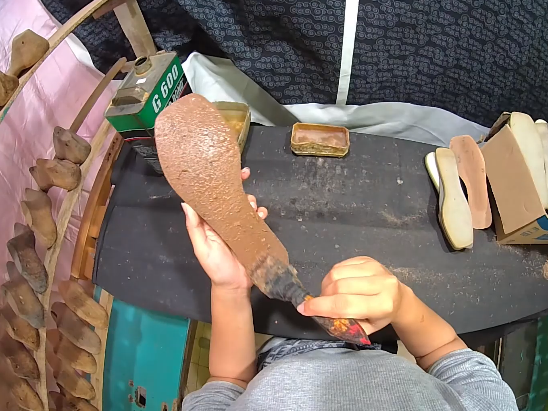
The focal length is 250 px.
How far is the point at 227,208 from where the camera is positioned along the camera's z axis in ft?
0.882

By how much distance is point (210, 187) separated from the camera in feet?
0.859

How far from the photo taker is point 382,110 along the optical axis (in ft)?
2.260

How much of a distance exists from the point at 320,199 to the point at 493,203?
0.433 metres

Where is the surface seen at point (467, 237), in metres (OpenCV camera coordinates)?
(0.406, 0.065, 0.405)

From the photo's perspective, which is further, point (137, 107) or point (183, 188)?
point (137, 107)

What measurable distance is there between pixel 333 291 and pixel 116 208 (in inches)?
23.52

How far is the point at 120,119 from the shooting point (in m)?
0.374

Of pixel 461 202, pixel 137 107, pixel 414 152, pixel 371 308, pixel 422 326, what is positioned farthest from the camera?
pixel 414 152

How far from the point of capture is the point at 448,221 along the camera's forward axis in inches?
16.79

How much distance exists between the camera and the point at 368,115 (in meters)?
0.703

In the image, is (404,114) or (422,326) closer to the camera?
(422,326)

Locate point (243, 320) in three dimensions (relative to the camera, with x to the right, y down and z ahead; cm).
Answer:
(-4.3, 14.9, 30.1)

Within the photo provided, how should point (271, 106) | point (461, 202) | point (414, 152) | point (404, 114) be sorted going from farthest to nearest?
point (271, 106)
point (404, 114)
point (414, 152)
point (461, 202)

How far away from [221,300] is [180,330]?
20.76 inches

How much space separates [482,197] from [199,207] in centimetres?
60.4

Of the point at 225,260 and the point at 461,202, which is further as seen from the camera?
the point at 461,202

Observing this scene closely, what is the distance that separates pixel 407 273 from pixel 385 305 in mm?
308

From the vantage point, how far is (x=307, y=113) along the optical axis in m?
0.712

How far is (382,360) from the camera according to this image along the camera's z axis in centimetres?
22.9

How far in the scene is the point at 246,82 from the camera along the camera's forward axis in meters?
0.724

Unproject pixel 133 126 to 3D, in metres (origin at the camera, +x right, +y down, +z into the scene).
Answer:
(-0.253, -0.140, 0.378)

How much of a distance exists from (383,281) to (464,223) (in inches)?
15.44
